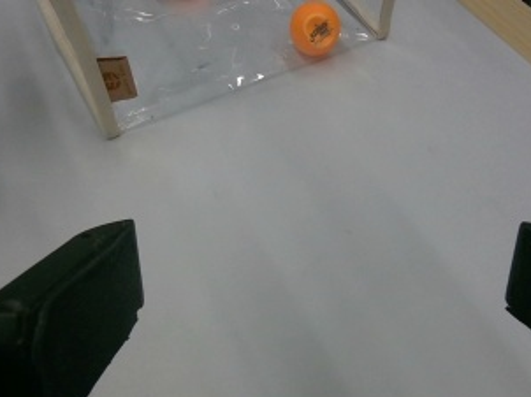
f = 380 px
- In the real world, how long is the small brown label near (116, 79)?
- About 3 cm.
- Please report the distance between the lens and the ball near (315, 28).
- About 30 cm.
- Which is nearer to us in this shot, the bag near (183, 60) or the small brown label near (116, 79)?
- The small brown label.
- Would a ruler show the small brown label near (116, 79) as wider than 3.9 cm?
- No.
